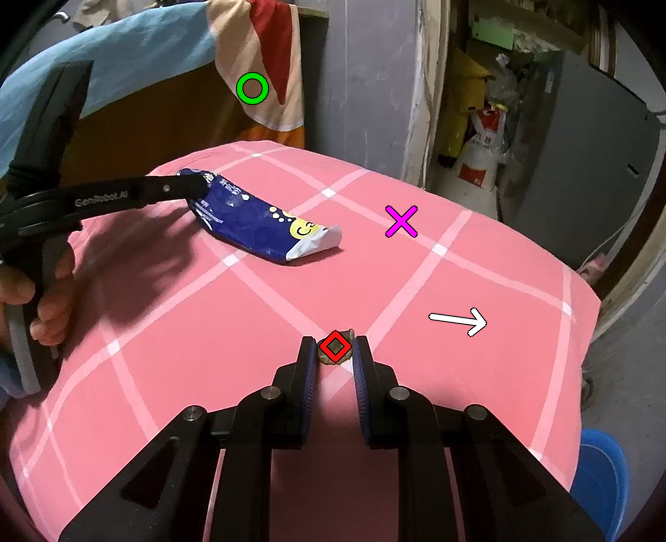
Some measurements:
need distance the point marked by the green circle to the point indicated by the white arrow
0.453 meters

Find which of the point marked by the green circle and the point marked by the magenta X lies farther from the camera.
the point marked by the green circle

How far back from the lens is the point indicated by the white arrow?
0.126 meters

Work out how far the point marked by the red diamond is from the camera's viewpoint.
0.122 meters

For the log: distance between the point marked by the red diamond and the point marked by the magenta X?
0.117 meters

